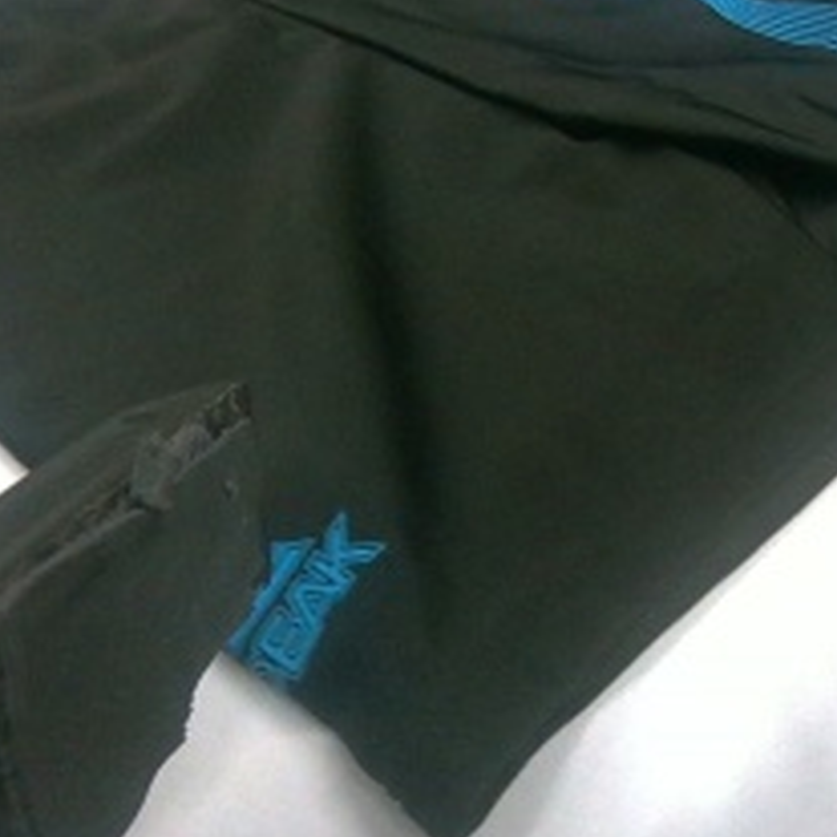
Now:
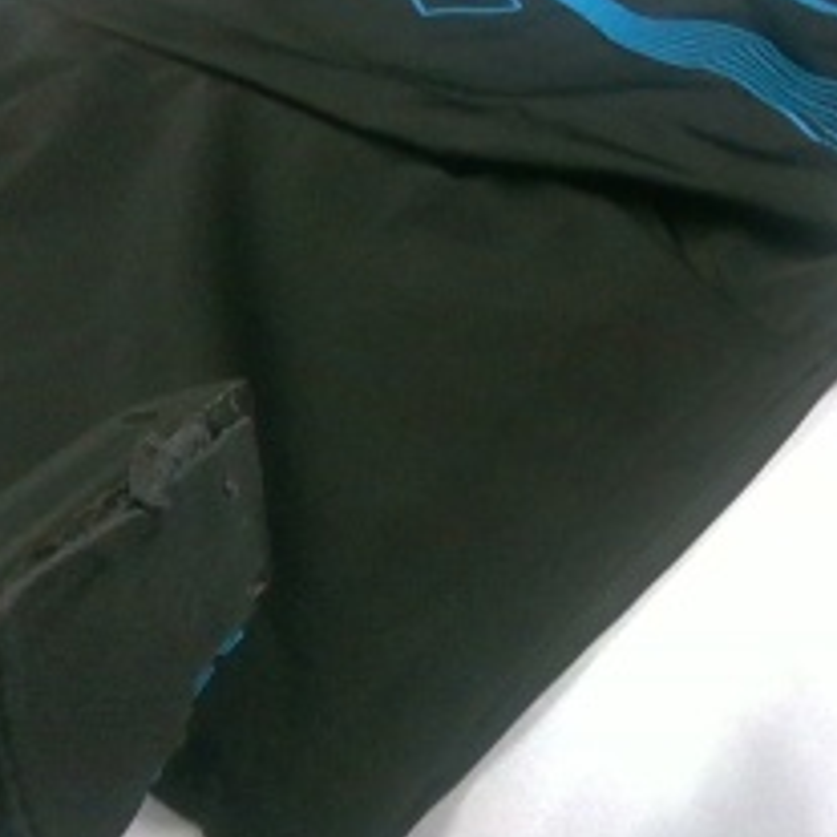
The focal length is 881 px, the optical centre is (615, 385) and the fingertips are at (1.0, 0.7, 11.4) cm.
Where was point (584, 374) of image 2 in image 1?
[703, 331]
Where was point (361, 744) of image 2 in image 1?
[496, 662]
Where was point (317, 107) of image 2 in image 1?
[441, 70]
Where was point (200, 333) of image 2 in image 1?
[327, 276]
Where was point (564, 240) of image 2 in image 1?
[682, 204]
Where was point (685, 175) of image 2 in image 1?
[805, 144]
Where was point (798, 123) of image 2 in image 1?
out of view
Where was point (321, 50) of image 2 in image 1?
[444, 19]
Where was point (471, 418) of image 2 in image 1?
[592, 367]
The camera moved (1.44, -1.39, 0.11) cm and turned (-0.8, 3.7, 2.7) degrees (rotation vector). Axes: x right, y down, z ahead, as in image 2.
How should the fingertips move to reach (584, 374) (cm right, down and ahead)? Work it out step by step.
Same point in image 1: (703, 331)
Lens distortion: small
With the camera's turn undone = (703, 331) rotated by (0.8, -3.7, -2.7) degrees = (643, 316)
Parallax in x = 643 - 584 = 59 px
Pixels from centre = 643 - 615 = 28 px
Depth = (focal length * move right - pixels from centre * move ahead) / parallax = (881 * 1.44 - 28 * 0.11) / 59 = (1268.64 - 3.08) / 59 = 1265.56 / 59 = 21.5 cm
Right of the camera = (x - centre x) * depth / focal length = (584 - 615) * 21.5 / 881 = -0.8 cm
Down from the camera = (y - centre y) * depth / focal length = (374 - 385) * 21.5 / 881 = -0.3 cm
Offset = (right, down, depth) - fingertips = (-0.8, -0.3, 21.5) - (1.0, 0.7, 11.4) = (-1.8, -1.0, 10.1) cm
Would the fingertips close on that exact spot? no
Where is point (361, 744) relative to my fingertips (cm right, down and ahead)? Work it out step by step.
Same point in image 1: (496, 662)
Lens distortion: small
With the camera's turn undone = (496, 662) rotated by (0.8, -3.7, -2.7) degrees = (451, 658)
Parallax in x = 451 - 361 = 90 px
Pixels from centre = 451 - 615 = -164 px
Depth = (focal length * move right - pixels from centre * move ahead) / parallax = (881 * 1.44 - (-164) * 0.11) / 90 = (1268.64 - (-18.04)) / 90 = 1286.68 / 90 = 14.3 cm
Right of the camera = (x - centre x) * depth / focal length = (361 - 615) * 14.3 / 881 = -4.1 cm
Down from the camera = (y - centre y) * depth / focal length = (744 - 385) * 14.3 / 881 = 5.8 cm
Offset = (right, down, depth) - fingertips = (-4.1, 5.8, 14.3) - (1.0, 0.7, 11.4) = (-5.1, 5.1, 2.9) cm
Would the fingertips close on that exact spot? no
